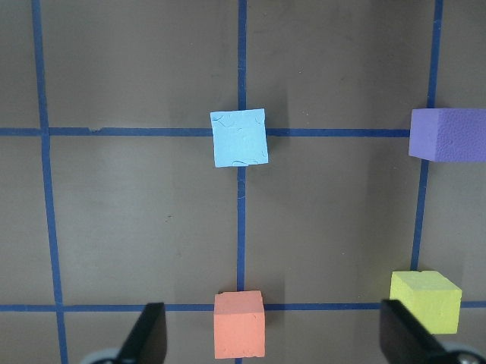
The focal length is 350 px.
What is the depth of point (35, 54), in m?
0.419
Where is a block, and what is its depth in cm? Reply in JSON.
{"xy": [238, 310], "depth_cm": 42.7}
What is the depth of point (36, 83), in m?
0.425
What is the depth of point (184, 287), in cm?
47.5
